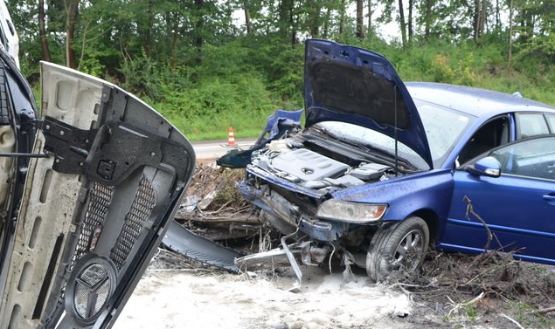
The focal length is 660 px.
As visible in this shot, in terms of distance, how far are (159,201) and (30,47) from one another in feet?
59.9

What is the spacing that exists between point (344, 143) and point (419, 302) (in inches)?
75.1

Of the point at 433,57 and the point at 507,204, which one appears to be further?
the point at 433,57

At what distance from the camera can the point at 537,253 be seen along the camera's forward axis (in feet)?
20.5

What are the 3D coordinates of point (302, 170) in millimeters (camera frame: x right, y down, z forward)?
(234, 58, 6150)

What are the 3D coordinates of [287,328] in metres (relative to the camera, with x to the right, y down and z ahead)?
(0.07, 1.23, 4.91)

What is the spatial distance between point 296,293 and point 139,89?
16.0 metres

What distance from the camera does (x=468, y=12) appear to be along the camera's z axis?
31461 millimetres

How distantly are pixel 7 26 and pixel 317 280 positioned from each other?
11.5 ft

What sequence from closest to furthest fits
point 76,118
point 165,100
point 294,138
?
point 76,118 → point 294,138 → point 165,100

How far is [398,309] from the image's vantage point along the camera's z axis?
17.5ft

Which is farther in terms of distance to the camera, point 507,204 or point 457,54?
point 457,54

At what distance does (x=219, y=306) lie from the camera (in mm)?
5245

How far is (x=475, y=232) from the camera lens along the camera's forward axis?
6195 mm

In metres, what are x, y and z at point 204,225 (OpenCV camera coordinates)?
(-0.78, 0.65, 6.99)

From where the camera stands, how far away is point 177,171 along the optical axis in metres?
3.10

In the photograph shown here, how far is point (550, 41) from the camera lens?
28811 millimetres

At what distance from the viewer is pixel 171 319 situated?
4.89 meters

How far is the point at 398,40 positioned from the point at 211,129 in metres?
12.7

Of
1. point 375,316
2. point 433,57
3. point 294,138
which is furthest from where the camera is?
point 433,57

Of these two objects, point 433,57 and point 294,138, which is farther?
point 433,57

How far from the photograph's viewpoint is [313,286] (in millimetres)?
5907

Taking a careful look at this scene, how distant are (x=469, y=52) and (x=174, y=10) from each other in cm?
1339
